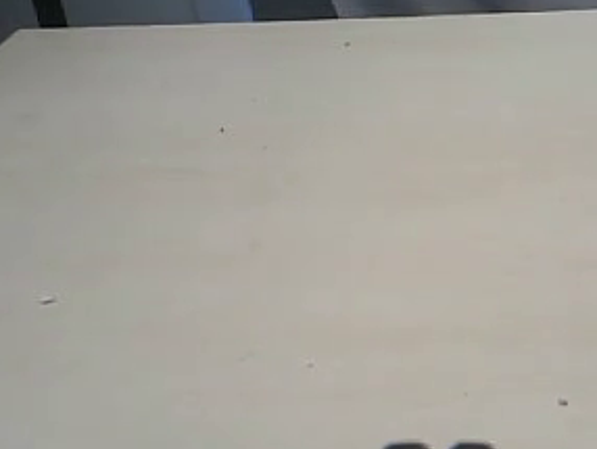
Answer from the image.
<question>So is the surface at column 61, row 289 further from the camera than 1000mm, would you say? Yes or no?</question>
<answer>No.</answer>
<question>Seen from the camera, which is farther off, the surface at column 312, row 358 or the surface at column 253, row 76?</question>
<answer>surface at column 253, row 76</answer>
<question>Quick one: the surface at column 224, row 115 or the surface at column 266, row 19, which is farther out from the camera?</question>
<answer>surface at column 266, row 19</answer>
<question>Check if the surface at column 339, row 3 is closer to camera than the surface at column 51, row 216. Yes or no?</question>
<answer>No.</answer>
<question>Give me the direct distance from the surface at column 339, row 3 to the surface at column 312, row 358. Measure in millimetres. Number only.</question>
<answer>669</answer>
